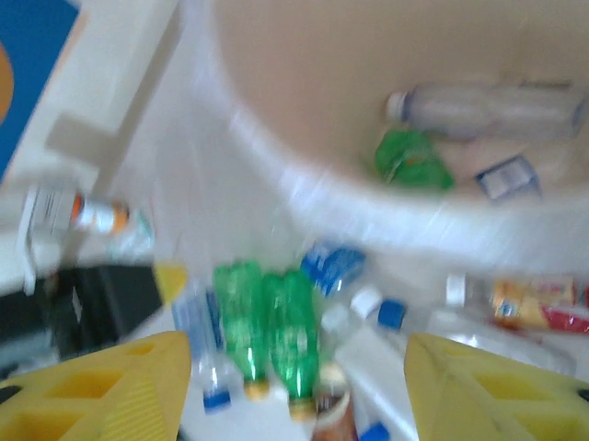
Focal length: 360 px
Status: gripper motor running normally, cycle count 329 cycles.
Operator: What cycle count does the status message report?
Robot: 329 cycles.
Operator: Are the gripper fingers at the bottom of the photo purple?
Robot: No, the gripper fingers are yellow.
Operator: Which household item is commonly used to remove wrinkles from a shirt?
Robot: A clothes iron.
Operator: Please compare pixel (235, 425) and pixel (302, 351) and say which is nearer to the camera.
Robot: pixel (302, 351)
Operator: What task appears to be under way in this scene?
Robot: Apparently collecting bottles and litter into a container.
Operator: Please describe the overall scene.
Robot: Two gripper fingers reach over a pale surface scattered with plastic bottles and other small items. A large, light-coloured round container stands at the upper right with a few objects inside it. The view is rather blurred, and dark and blue objects appear along the left side.
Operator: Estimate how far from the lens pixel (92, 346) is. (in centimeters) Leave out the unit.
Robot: 23.9
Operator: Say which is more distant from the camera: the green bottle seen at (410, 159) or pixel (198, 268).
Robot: pixel (198, 268)
